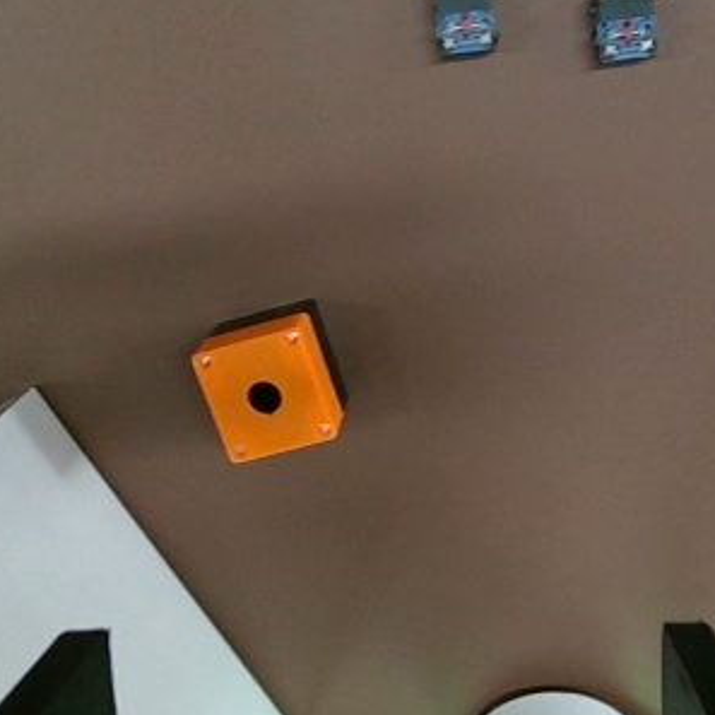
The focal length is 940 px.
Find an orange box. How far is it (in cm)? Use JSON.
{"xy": [266, 371], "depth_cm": 58.2}
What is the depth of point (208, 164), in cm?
60.6
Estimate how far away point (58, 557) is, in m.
0.58
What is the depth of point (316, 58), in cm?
58.3
